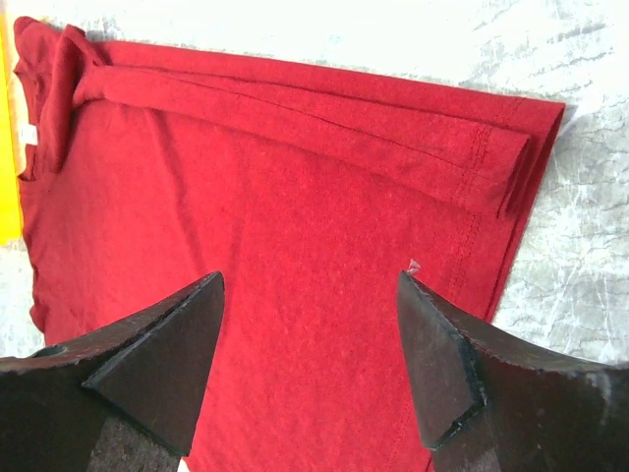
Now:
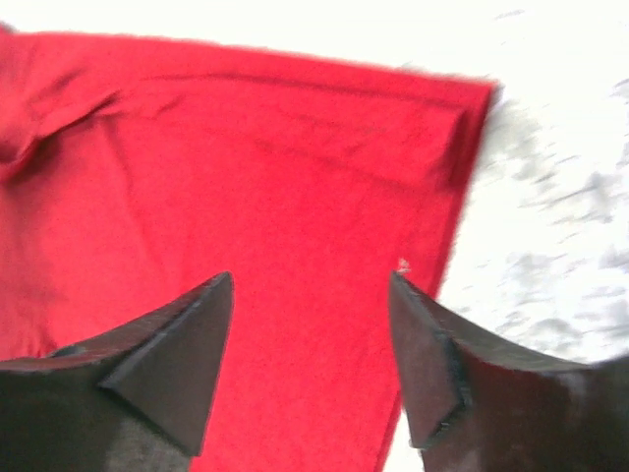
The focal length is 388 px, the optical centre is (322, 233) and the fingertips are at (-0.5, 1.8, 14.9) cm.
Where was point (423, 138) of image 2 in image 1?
[482, 161]
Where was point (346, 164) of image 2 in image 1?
[399, 183]
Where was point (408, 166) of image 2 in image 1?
[464, 189]
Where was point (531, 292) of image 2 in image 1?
[597, 329]
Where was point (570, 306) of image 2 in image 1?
out of view
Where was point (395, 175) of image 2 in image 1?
[450, 197]
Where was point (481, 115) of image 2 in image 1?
[549, 136]
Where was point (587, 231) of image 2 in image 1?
out of view
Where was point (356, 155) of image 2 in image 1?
[409, 174]
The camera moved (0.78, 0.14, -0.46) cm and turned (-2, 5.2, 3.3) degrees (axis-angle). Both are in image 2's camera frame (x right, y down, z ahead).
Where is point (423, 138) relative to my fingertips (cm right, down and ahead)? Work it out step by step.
Same point in image 1: (482, 161)
Lens distortion: small, but the parallax is too slight for a reliable depth
Depth by eye ≈ 20.1 cm
Right of the camera = (x − centre x) × depth / focal length = (423 − 322) × 20.1 / 388 = 5.2 cm
Down from the camera = (y − centre y) × depth / focal length = (138 − 233) × 20.1 / 388 = -4.9 cm
Offset = (right, down, depth) − fingertips = (5.2, -4.9, 20.1) − (-0.5, 1.8, 14.9) = (5.7, -6.7, 5.2) cm
Would closing now pinch that exact spot? no
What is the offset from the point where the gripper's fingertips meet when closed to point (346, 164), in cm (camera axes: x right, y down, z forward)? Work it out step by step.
Same point in image 1: (399, 183)
Lens distortion: small
With the camera's turn undone = (399, 183) rotated by (2, -5.2, -3.3) degrees = (360, 167)
Shift in x = 360 − 346 = 14 px
Pixels from centre = 360 − 322 = 38 px
Depth = (focal length × move right − pixels from centre × move ahead) / shift = (388 × 0.78 − 38 × (-0.46)) / 14 = (302.64 − (-17.48)) / 14 = 320.12 / 14 = 22.9 cm
Right of the camera = (x − centre x) × depth / focal length = (346 − 322) × 22.9 / 388 = 1.4 cm
Down from the camera = (y − centre y) × depth / focal length = (164 − 233) × 22.9 / 388 = -4.1 cm
Offset = (right, down, depth) − fingertips = (1.4, -4.1, 22.9) − (-0.5, 1.8, 14.9) = (1.9, -5.9, 8.0) cm
Would closing now pinch that exact spot? no
